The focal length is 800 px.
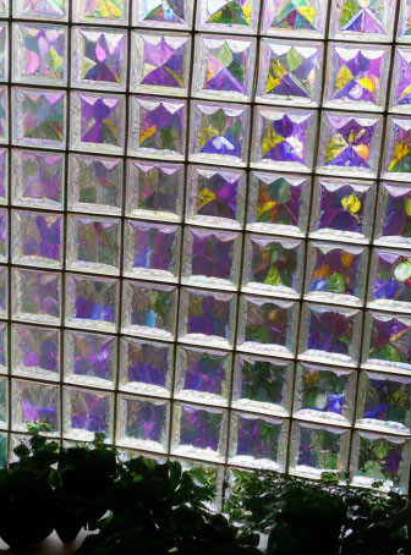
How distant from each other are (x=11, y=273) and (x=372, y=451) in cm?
123

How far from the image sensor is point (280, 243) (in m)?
2.33

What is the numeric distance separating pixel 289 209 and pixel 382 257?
30 cm

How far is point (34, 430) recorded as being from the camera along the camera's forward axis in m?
2.54

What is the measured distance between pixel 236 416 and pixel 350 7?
1.24m

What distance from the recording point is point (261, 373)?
243cm

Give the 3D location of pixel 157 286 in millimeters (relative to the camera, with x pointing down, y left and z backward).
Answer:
(27, 146, -2444)

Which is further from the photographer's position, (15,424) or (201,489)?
(15,424)

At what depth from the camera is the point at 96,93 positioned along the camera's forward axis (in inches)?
92.3

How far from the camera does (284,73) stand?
2209 millimetres

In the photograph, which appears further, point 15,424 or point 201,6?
point 15,424

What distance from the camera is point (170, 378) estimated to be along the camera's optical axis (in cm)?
250

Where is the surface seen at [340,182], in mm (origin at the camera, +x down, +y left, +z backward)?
(-268, -382, -2251)

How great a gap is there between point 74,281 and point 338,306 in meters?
0.82

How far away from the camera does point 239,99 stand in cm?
225

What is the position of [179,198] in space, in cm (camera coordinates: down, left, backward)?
(-23, 8, -237)

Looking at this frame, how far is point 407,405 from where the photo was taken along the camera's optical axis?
2.35 meters

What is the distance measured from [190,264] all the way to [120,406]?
0.52 metres

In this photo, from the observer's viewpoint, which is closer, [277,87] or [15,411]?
[277,87]

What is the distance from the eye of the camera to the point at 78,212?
2.44 m

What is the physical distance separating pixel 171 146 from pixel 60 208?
41 cm
